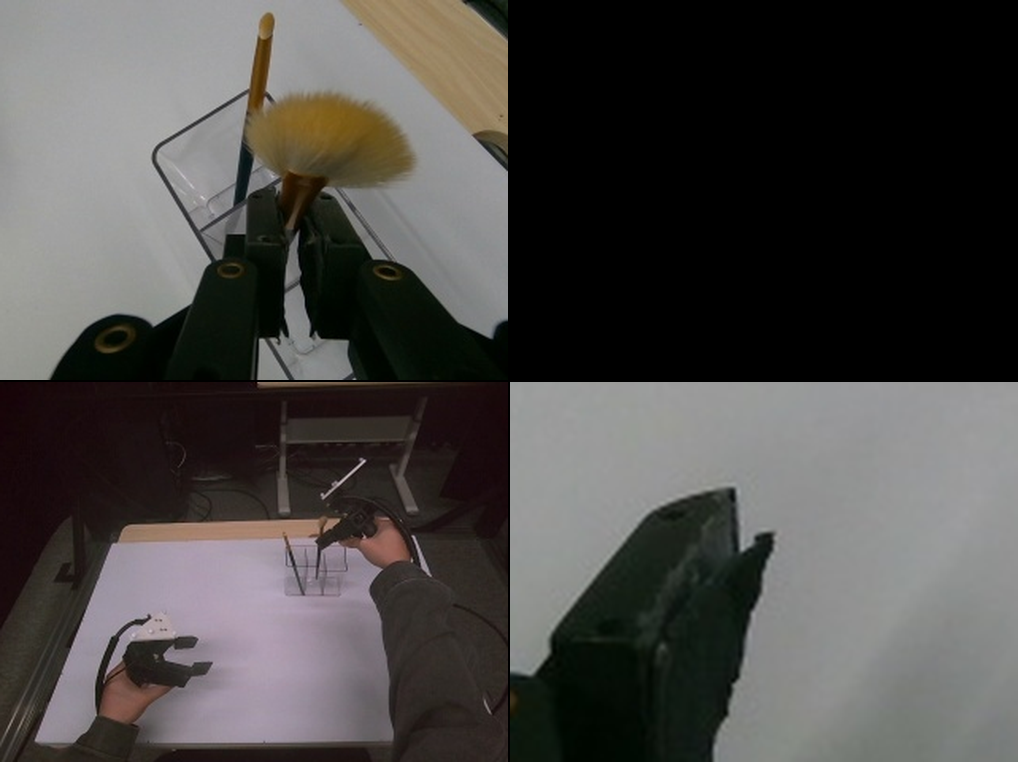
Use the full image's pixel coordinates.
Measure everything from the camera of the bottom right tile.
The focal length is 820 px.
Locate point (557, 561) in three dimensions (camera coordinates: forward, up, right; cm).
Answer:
(20.5, 0.3, -4.8)

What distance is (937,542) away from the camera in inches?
7.94

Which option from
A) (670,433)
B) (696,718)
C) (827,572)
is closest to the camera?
(696,718)

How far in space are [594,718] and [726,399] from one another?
0.162 meters

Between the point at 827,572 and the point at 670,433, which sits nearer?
the point at 827,572

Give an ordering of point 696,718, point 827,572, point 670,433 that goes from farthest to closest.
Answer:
point 670,433
point 827,572
point 696,718

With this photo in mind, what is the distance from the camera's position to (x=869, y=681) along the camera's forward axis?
186 mm

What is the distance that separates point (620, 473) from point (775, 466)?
0.039 metres

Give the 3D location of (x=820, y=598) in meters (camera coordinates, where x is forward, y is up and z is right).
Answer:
(0.196, -0.006, 0.014)

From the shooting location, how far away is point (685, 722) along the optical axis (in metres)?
0.081

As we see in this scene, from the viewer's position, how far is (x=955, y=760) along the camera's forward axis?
0.177 metres

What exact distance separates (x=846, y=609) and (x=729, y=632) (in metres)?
0.101

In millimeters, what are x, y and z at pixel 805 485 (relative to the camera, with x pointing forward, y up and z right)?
(211, 22, 11)

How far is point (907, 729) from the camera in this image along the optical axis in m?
0.181

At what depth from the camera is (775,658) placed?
0.624 feet

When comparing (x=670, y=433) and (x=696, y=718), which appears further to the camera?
(x=670, y=433)

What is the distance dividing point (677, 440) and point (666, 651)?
15.0 centimetres

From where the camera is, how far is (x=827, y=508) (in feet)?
0.680

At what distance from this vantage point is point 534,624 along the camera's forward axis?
0.647ft

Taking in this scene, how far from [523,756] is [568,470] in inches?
6.25

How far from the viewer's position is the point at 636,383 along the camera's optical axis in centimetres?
22.9

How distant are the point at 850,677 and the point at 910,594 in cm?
2.5
